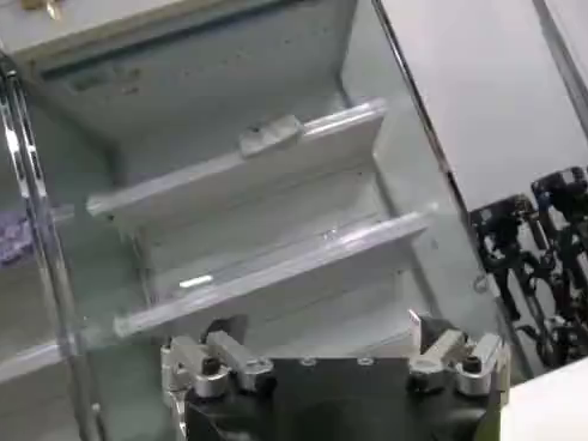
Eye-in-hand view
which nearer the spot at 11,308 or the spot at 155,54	the spot at 155,54
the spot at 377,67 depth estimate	113 cm
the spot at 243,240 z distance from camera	144 cm
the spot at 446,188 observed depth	98 cm
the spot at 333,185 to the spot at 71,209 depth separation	44 cm
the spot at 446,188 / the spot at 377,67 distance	42 cm
